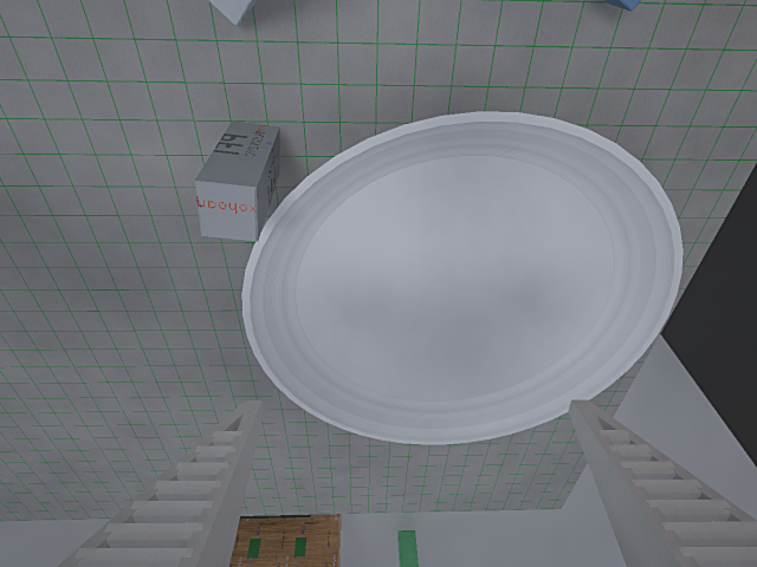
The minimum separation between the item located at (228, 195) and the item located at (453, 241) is 0.5 cm.
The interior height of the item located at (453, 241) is 2.0 cm.
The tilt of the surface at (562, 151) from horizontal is 37°.
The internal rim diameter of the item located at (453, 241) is 25.0 cm.
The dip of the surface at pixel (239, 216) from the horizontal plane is 0°.
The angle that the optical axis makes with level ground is 51°.
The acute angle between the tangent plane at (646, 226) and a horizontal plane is 39°.
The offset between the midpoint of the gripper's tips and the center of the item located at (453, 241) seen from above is 10.3 cm.
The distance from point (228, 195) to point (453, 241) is 13.6 cm.
